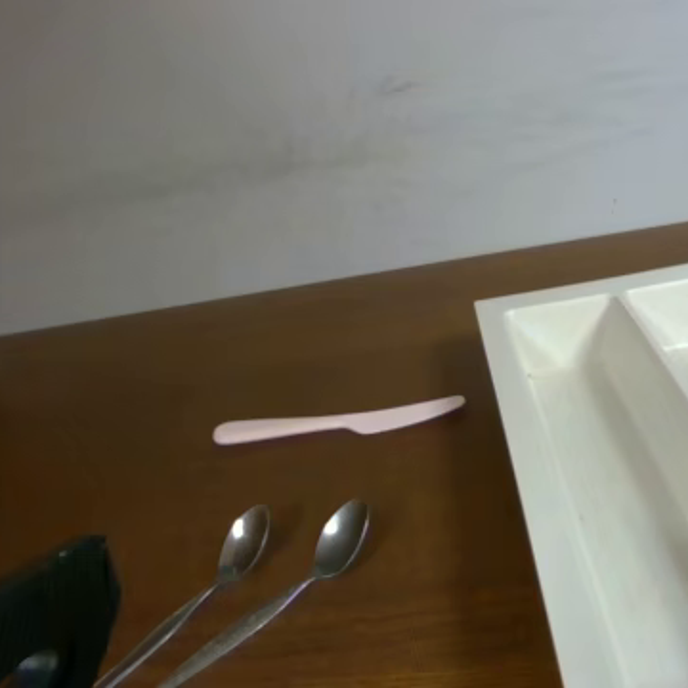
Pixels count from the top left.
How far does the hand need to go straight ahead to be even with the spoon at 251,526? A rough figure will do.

7 in.

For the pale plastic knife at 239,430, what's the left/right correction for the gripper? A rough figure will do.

Looks like 5 in to the left.

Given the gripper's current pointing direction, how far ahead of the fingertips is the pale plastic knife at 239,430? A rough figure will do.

Approx. 11 in.

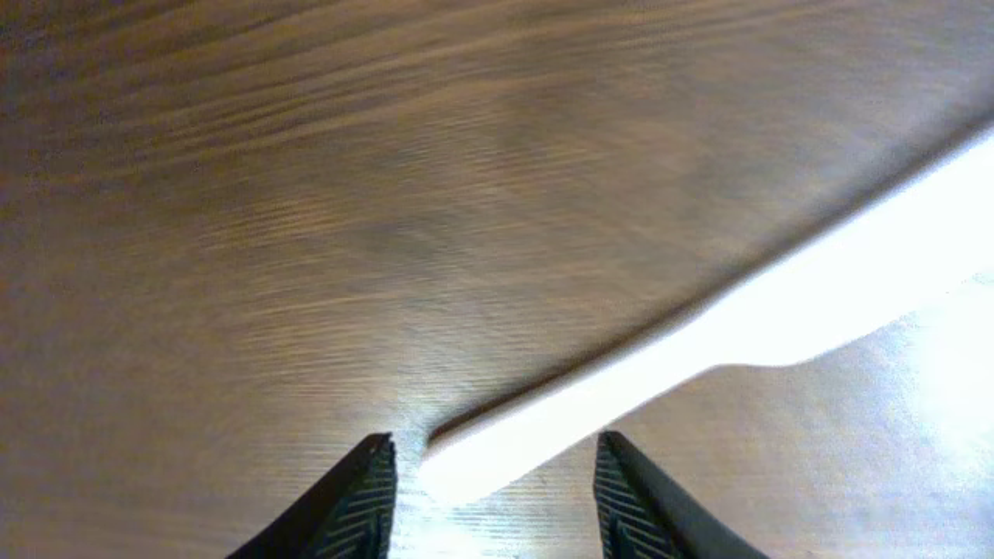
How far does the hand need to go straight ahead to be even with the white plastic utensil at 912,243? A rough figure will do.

1 in.

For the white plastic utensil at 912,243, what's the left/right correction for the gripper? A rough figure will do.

Looks like 4 in to the right.

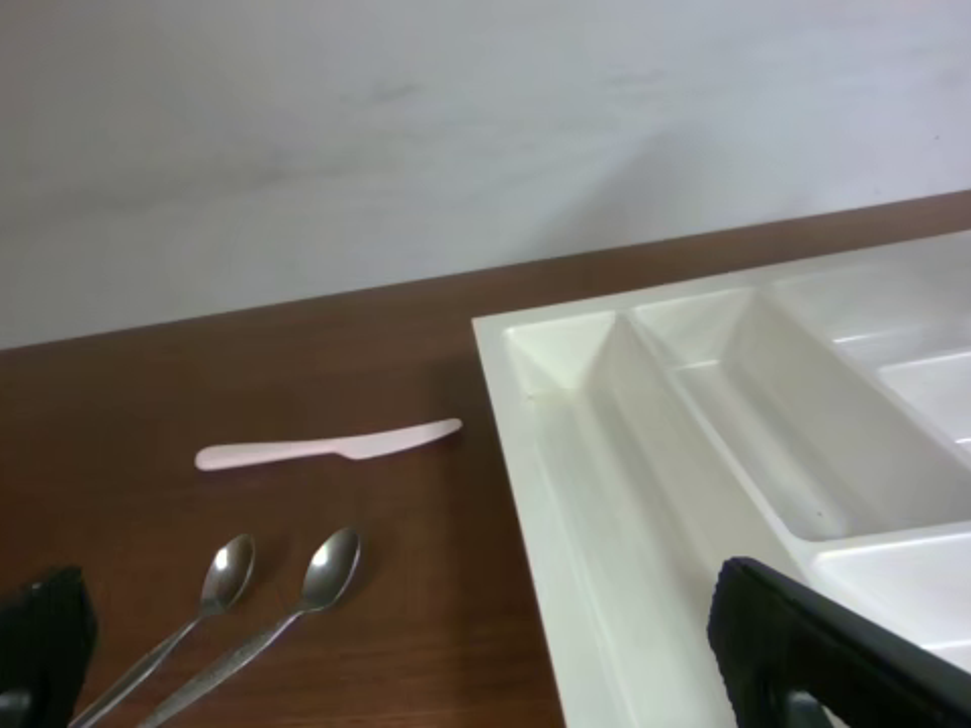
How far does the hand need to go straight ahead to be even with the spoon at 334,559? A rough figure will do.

7 in.

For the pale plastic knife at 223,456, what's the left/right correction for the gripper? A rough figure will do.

Looks like 5 in to the left.

